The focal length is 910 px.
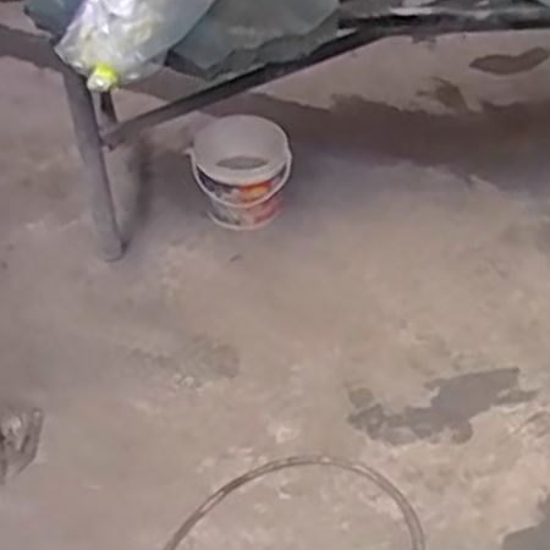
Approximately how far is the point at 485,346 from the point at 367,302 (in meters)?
0.237

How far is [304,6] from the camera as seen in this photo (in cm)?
152.9

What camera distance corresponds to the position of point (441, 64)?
80.93 inches

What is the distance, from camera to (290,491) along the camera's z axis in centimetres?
151.4

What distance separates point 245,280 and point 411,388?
1.310 ft

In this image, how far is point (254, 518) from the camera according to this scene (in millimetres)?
1486

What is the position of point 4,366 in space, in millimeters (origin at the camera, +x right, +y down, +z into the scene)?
(-480, 162, 1651)

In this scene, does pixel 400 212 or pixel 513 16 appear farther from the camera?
pixel 400 212

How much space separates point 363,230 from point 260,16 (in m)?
0.512

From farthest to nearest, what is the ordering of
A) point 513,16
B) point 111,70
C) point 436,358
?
point 436,358 → point 513,16 → point 111,70

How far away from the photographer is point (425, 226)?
183.9 cm

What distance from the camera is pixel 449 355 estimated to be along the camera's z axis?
1.658m

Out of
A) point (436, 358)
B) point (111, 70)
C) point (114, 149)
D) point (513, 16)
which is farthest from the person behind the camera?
point (114, 149)

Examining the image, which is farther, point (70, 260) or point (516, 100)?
point (516, 100)

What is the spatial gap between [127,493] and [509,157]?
3.475 feet

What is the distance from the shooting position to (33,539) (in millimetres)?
1460

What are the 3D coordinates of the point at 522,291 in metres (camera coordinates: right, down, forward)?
(0.479, 0.032, 1.732)

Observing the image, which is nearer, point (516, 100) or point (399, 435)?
point (399, 435)

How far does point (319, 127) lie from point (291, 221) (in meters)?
0.243

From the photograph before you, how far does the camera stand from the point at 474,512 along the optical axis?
147.5cm

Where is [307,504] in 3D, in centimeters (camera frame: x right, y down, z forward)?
(5.4, 38.0, 150.0)

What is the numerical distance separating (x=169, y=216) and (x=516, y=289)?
0.708m

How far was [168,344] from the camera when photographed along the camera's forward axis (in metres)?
1.668
